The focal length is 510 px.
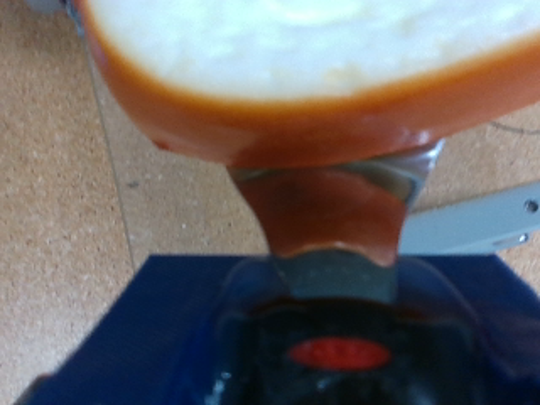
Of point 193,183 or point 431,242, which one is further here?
point 193,183

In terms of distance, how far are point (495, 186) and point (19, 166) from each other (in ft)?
0.936

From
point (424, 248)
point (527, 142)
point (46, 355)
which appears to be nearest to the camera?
point (424, 248)

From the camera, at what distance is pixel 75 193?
1.001 ft

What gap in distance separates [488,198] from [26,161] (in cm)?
25.9

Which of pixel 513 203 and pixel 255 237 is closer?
pixel 513 203

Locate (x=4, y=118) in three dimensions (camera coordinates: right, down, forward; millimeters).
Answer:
(-167, -50, 315)

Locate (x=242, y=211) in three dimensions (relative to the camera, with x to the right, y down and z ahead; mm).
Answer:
(-22, 6, 305)

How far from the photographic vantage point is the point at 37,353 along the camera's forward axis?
0.282 meters

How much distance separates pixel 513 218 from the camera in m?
0.248

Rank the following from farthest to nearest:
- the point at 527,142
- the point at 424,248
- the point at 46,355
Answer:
the point at 527,142
the point at 46,355
the point at 424,248

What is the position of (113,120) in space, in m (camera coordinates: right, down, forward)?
(-0.101, -0.050, 0.317)

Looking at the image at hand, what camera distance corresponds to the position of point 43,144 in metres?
0.312

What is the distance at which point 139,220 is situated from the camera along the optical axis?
0.991 feet

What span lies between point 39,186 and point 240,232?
12.1cm

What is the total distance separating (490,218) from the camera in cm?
24.8

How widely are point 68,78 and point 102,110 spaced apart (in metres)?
0.031

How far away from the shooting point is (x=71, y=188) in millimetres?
306

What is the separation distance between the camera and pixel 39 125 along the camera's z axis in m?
0.315

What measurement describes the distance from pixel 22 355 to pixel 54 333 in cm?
2.0

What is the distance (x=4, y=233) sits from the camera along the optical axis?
0.977 ft

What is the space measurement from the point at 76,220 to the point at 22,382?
3.59 inches

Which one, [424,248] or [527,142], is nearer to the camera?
[424,248]
